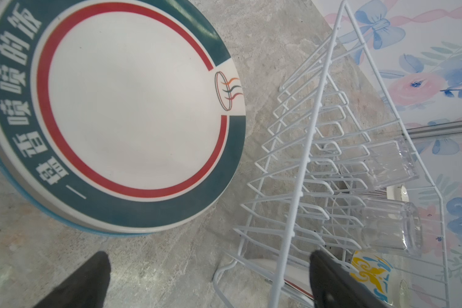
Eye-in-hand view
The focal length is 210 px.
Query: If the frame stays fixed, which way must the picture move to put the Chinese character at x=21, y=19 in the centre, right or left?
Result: right
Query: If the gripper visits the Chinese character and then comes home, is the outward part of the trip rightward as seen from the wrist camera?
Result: no
